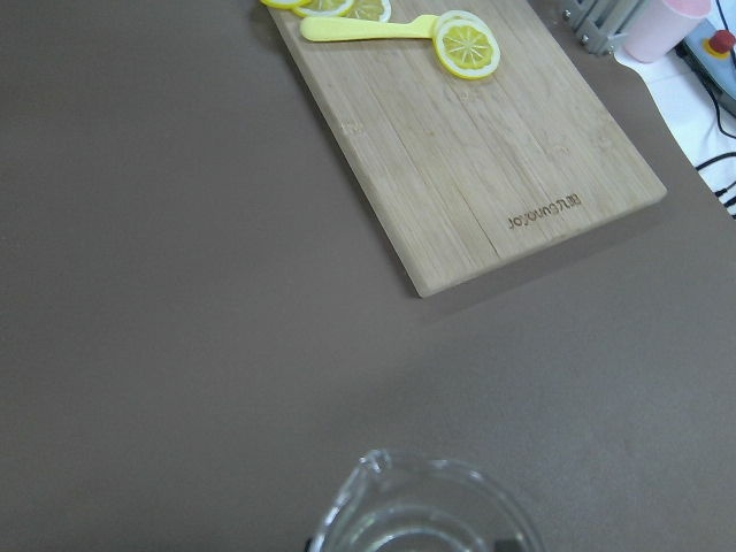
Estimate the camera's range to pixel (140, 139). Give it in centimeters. 39.6
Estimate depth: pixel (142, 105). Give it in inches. 16.1
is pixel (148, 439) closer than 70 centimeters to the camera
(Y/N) Y.
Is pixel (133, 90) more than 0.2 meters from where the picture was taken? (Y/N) Y.
